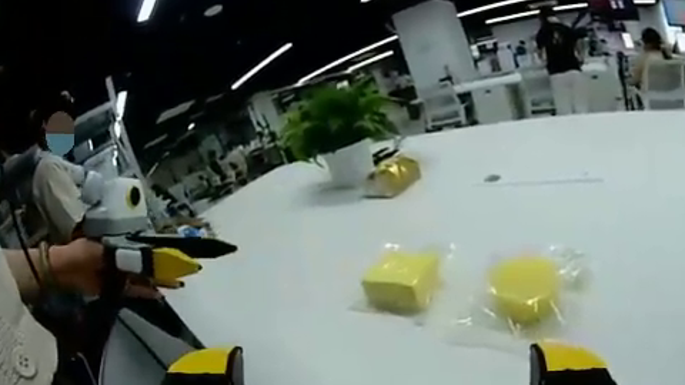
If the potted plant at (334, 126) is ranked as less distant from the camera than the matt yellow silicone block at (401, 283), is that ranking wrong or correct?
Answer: wrong
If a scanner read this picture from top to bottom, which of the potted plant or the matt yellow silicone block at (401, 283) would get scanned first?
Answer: the potted plant
